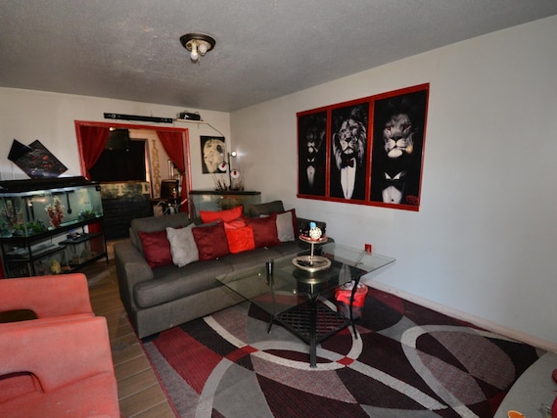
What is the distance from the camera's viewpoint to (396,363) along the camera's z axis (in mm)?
2069

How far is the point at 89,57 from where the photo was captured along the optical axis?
2605 millimetres

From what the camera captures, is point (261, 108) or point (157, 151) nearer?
point (261, 108)

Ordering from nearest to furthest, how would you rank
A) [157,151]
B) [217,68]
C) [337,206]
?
[217,68] < [337,206] < [157,151]

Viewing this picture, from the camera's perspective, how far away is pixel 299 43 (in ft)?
7.82

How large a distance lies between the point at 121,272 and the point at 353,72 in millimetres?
3380

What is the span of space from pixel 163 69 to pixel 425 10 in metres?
2.55

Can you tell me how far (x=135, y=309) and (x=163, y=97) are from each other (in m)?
3.28

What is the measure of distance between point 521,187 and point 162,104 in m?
5.06

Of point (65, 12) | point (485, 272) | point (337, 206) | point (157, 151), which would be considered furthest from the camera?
point (157, 151)

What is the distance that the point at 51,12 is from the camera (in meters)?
1.84

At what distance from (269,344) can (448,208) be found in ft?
7.05

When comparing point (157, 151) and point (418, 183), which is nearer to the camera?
point (418, 183)

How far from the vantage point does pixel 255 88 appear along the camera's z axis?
3788 mm

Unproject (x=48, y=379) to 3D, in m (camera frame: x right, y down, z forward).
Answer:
(-0.99, 0.74, 1.17)

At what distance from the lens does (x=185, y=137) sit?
5.14 m

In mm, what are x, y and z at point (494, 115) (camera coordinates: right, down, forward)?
(1875, -815, 2326)

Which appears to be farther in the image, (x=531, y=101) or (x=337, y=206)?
(x=337, y=206)

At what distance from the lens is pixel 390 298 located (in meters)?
3.11

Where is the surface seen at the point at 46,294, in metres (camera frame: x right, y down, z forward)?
(-1.42, 0.52, 1.65)

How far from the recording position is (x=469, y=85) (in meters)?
2.43

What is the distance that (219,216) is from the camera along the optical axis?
3472mm

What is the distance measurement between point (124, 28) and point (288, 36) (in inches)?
50.6
